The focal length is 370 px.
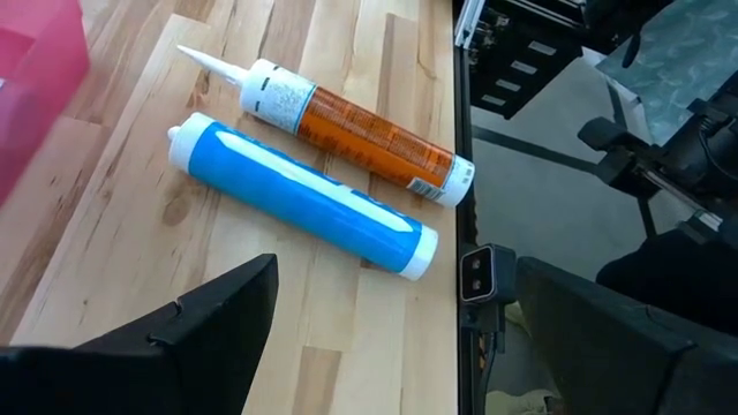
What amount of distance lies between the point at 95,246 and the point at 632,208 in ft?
7.128

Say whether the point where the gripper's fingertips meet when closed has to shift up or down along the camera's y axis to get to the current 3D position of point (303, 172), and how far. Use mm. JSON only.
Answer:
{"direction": "up", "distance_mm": 49}

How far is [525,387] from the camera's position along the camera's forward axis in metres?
1.253

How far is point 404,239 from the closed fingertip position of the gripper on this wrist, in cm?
19.5

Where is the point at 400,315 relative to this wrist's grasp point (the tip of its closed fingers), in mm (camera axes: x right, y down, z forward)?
(15, 72, 216)

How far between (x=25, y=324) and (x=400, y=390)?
0.265m

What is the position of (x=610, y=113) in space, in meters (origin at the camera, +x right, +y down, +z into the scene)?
(1.368, -0.558, 2.120)

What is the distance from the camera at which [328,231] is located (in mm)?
301

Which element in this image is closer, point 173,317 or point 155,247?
point 173,317

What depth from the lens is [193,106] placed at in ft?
1.125

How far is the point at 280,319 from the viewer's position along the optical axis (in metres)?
0.293

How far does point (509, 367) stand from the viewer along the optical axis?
1.266 m

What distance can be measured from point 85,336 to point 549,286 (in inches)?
11.46

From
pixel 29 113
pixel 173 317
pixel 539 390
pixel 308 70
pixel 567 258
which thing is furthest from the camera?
pixel 567 258

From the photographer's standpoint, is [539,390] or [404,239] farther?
[539,390]

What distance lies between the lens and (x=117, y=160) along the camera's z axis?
11.85 inches

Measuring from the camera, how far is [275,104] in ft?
1.066

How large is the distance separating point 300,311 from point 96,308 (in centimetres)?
14.1

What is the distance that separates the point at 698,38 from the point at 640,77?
32.1 centimetres

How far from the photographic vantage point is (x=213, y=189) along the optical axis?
1.040 ft

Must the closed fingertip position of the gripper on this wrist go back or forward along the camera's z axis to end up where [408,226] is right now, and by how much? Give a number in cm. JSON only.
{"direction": "forward", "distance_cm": 19.9}

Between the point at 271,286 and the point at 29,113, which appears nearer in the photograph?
the point at 271,286

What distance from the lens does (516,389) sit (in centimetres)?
124.2

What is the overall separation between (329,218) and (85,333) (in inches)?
7.20

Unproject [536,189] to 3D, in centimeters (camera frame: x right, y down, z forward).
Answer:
(74.3, -9.6, 167.5)

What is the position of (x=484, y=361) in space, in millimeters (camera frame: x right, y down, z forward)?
(98, 131, 322)

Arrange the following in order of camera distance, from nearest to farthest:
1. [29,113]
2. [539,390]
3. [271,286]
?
1. [271,286]
2. [29,113]
3. [539,390]
